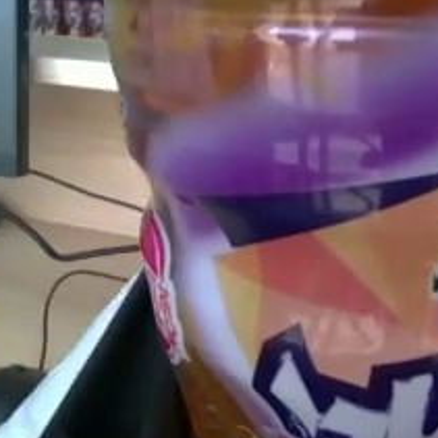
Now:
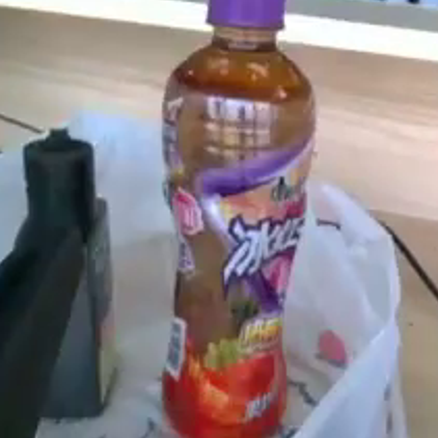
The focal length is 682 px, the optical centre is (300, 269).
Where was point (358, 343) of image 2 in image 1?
out of view
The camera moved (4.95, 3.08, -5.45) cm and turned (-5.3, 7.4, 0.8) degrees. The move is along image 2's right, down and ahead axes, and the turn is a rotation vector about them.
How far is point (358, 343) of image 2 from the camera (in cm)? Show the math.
In image 1: out of view, so can't triangulate
Estimated depth ≈ 37.6 cm
